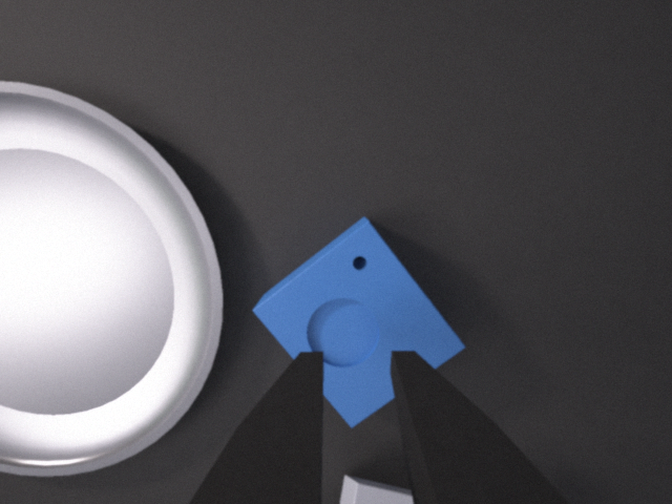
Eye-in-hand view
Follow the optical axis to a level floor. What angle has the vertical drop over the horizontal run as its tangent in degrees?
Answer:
81
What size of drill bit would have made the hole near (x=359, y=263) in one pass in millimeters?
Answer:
6
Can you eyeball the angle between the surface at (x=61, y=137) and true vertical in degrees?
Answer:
73
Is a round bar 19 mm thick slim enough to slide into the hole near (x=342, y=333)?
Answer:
Yes
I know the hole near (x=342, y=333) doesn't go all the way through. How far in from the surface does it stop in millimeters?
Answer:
3
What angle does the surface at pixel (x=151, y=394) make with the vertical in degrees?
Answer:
73
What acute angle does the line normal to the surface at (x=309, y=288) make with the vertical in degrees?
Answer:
0
